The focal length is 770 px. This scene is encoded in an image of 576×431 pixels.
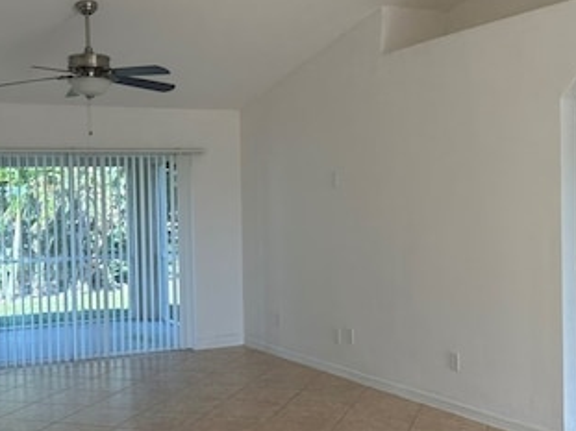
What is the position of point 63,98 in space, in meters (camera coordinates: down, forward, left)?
(-1.06, 6.85, 2.03)

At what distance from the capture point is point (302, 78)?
6949mm

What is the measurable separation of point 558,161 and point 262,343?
3892 millimetres

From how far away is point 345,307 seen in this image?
21.2 ft

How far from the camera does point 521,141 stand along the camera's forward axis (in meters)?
4.89

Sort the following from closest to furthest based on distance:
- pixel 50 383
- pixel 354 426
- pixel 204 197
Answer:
pixel 354 426, pixel 50 383, pixel 204 197

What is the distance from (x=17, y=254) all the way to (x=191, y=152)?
77.3 inches

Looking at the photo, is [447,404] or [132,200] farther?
[132,200]

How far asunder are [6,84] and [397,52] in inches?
121

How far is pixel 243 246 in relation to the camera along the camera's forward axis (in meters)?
7.97

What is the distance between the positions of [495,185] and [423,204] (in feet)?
2.19

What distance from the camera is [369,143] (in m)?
6.13

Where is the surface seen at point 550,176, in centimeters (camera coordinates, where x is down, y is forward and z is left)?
(-23, 471, -153)

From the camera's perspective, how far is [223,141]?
7.88 meters

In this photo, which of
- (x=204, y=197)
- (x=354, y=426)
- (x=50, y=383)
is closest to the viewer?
(x=354, y=426)

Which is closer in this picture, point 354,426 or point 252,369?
point 354,426

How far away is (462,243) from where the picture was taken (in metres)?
5.32

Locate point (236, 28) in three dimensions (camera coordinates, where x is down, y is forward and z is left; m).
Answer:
(-1.48, 6.13, 0.42)

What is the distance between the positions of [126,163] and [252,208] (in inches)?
52.7

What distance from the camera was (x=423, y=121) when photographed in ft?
18.4

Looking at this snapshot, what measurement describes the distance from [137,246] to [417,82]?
3199 mm

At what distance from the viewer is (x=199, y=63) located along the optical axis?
666 cm

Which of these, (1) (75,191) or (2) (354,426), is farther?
(1) (75,191)
